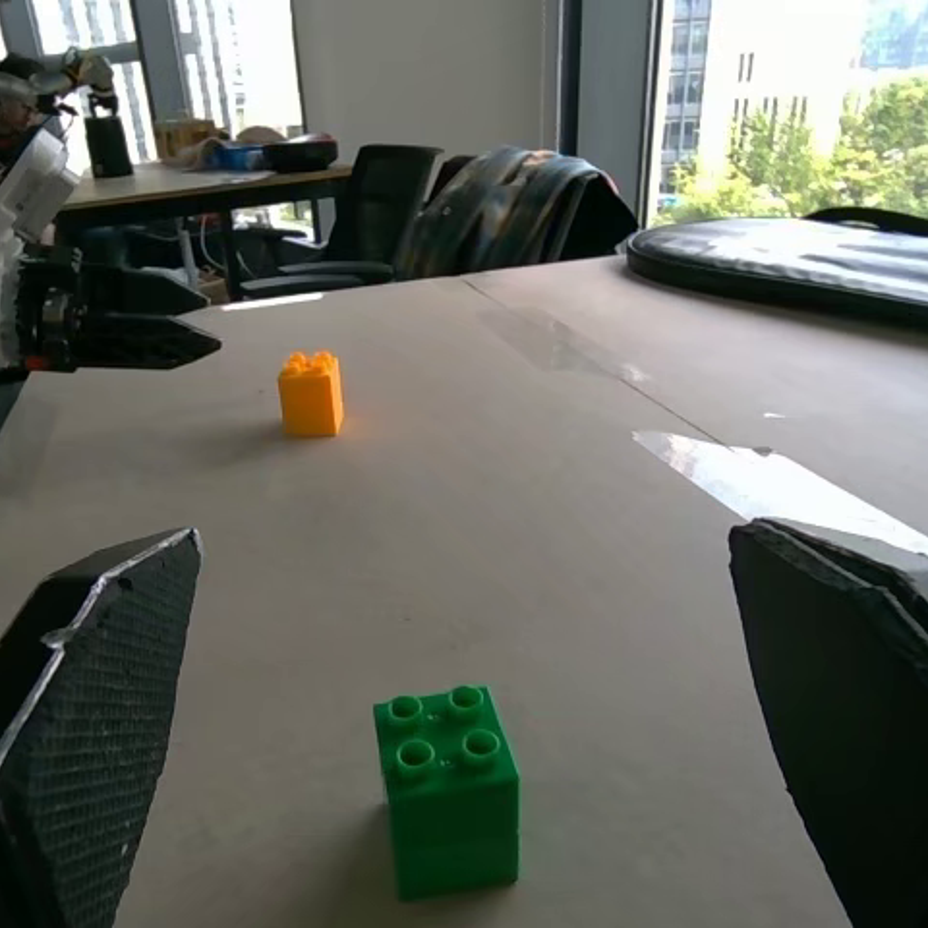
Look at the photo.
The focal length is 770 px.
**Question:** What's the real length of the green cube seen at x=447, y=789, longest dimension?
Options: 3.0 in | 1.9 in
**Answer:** 1.9 in

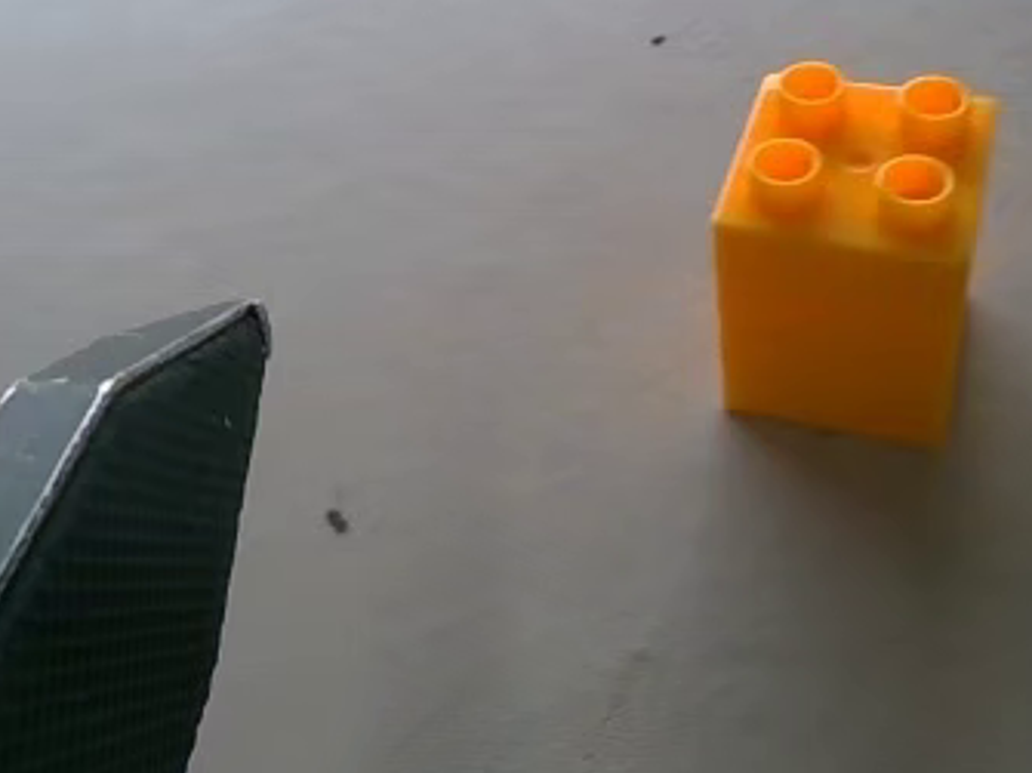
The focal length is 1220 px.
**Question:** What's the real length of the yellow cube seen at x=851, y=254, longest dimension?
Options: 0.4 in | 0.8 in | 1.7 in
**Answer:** 1.7 in

